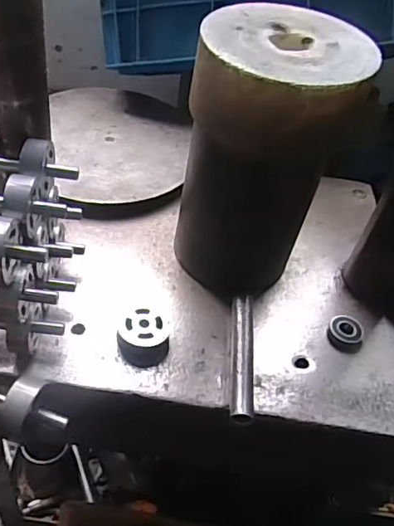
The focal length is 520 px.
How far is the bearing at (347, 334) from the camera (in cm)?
54.1
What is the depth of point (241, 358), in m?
0.497
